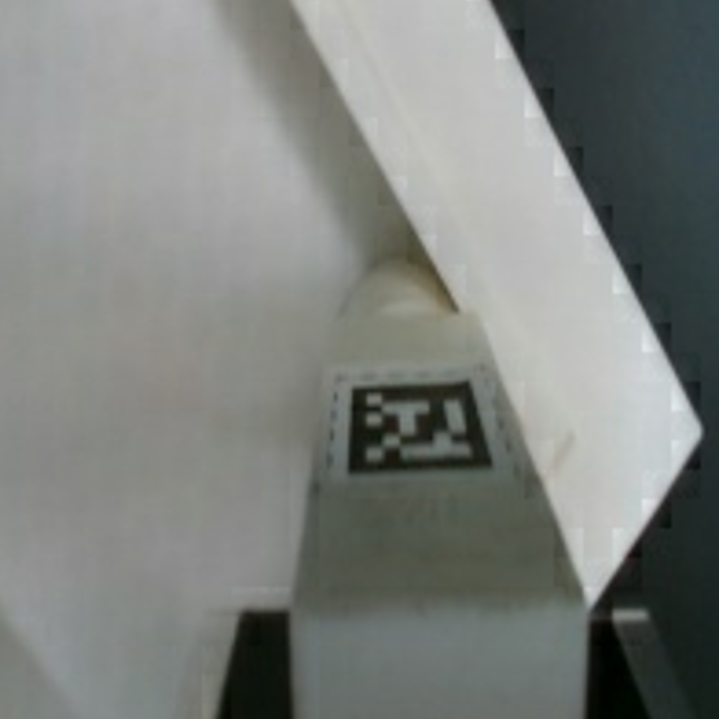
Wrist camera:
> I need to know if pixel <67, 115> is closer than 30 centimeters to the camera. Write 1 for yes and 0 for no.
1
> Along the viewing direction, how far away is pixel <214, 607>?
16.1 centimeters
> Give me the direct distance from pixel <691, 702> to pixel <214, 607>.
13.6 centimeters
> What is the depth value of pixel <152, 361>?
14.9 centimeters
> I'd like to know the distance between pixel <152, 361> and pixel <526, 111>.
9.7 centimeters
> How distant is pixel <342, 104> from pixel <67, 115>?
6.5 centimeters
